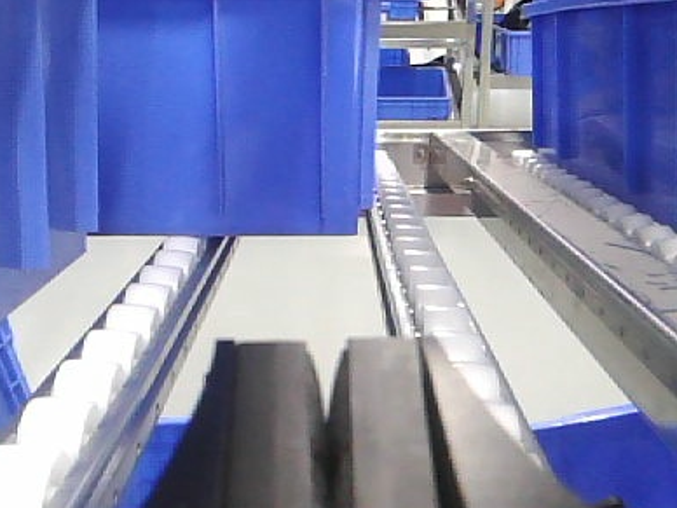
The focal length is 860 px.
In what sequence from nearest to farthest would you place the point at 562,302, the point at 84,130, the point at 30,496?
1. the point at 30,496
2. the point at 84,130
3. the point at 562,302

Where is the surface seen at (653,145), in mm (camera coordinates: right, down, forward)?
(221, -77, 609)

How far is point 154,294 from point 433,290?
14.9 centimetres

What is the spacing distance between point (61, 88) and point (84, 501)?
170 millimetres

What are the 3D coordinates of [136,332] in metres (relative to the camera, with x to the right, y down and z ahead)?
(-0.093, 0.036, 0.401)

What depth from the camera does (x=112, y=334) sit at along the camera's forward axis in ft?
1.289

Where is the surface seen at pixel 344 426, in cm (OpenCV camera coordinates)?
(0.1, 1.8, 9.5)

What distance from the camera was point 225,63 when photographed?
1.728ft

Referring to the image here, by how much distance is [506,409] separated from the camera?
0.355 m

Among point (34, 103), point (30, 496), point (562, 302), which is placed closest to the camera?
point (30, 496)

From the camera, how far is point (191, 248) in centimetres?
54.3

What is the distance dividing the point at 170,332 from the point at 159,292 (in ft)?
0.108

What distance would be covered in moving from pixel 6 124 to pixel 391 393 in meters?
0.249

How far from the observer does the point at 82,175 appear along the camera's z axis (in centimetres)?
40.0

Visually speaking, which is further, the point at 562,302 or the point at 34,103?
the point at 562,302

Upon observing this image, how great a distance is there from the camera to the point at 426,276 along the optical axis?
0.489 meters

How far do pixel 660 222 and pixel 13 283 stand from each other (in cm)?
44.1

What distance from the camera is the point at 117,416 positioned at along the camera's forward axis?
1.095 ft

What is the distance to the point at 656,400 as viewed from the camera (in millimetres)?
344

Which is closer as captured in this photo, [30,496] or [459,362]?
[30,496]

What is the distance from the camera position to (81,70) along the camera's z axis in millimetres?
378

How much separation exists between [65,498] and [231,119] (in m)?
0.308

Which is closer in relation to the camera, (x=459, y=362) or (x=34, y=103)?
(x=34, y=103)
